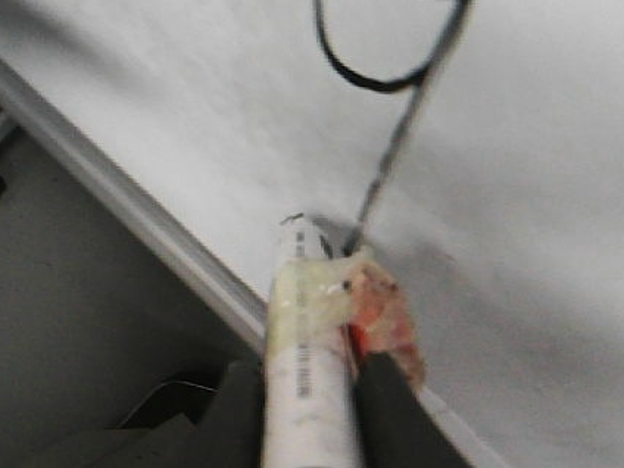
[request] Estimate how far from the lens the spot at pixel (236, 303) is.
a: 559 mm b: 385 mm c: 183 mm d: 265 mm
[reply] d
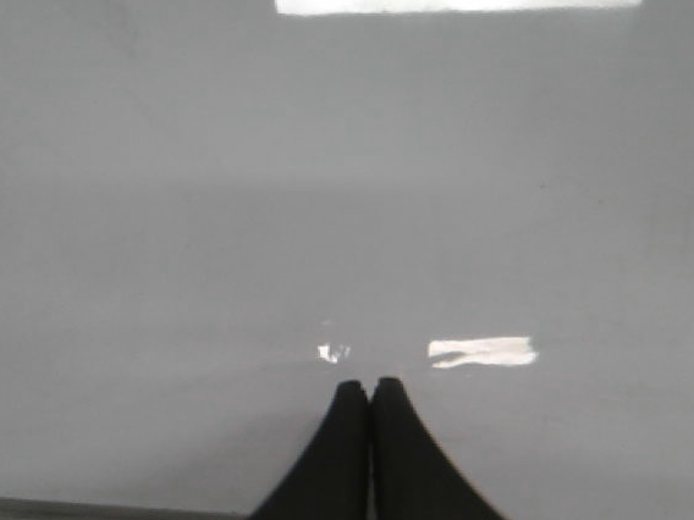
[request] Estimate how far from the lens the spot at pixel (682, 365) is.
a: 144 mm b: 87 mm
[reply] a
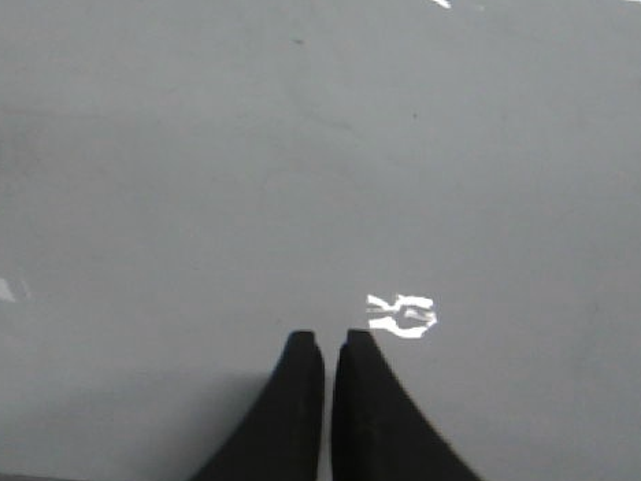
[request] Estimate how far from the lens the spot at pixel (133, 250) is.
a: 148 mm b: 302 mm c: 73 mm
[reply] a
